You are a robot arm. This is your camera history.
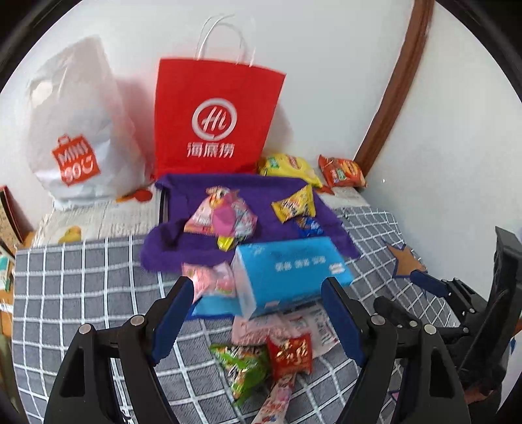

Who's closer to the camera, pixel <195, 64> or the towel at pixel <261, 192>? pixel <195, 64>
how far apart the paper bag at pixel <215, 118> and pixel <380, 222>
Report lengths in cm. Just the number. 50.8
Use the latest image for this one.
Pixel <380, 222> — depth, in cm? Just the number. 50.5
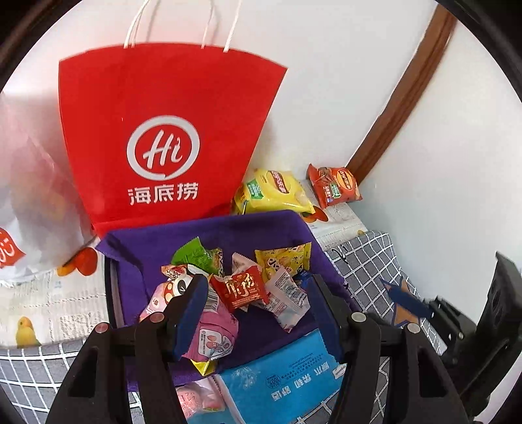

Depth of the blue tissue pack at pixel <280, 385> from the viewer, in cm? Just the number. 15.8
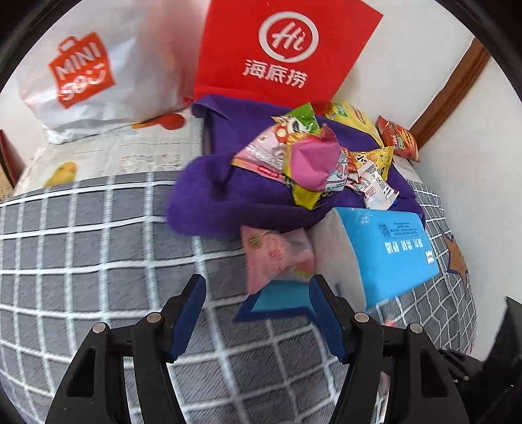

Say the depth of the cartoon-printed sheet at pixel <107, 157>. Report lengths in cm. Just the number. 18.3
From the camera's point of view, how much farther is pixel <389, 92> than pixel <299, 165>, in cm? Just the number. 20.0
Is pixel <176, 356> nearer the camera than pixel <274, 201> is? yep
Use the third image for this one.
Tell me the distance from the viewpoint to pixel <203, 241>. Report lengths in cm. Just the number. 16.6
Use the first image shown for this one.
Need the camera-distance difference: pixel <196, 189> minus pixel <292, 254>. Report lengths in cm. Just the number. 13.6
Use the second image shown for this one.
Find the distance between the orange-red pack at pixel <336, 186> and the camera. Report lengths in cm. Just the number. 50.1
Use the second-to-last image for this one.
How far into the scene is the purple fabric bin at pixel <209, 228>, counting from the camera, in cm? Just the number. 30.9
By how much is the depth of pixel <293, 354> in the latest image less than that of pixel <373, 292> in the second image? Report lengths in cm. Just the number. 21.6
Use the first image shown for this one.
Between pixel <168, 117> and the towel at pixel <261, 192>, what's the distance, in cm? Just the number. 25.8
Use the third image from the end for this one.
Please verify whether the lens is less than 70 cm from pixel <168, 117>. yep
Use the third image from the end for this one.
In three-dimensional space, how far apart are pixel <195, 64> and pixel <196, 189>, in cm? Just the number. 25.0
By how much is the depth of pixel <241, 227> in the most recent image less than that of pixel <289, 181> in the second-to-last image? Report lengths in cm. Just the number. 27.7
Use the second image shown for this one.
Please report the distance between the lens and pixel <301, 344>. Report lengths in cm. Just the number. 19.8
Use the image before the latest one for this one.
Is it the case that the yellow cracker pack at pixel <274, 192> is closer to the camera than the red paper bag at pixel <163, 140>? nope
